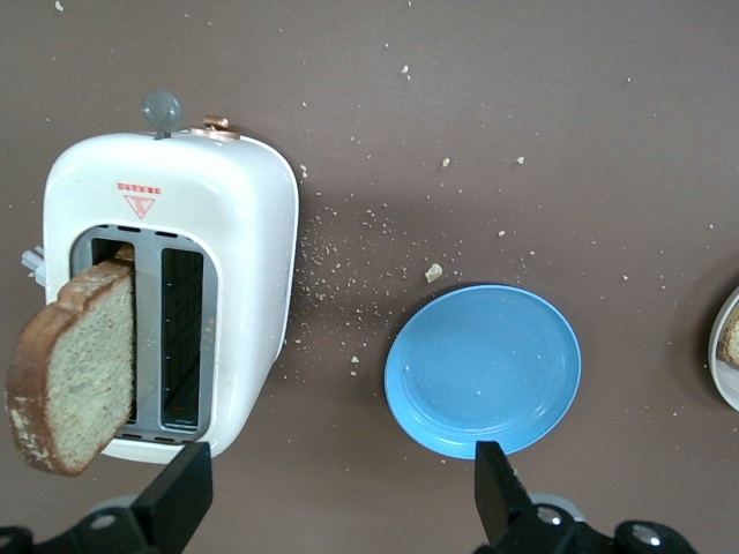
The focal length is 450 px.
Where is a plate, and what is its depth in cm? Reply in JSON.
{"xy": [483, 364], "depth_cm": 46.3}
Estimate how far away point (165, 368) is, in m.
0.301
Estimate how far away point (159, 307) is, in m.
0.278
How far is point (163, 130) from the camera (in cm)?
25.9
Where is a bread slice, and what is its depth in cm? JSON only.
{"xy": [71, 377], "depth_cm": 23.0}
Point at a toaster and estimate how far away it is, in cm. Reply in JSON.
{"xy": [201, 201], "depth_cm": 25.4}
